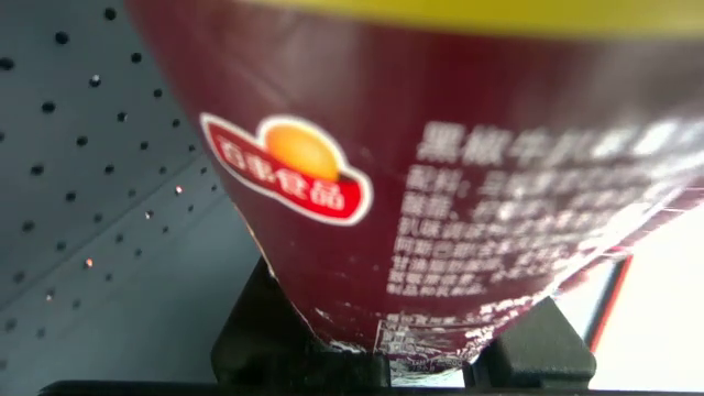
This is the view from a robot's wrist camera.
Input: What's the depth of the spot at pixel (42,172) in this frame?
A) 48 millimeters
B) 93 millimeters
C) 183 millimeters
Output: C
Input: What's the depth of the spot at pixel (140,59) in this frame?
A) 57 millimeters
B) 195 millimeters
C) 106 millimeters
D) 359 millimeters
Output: B
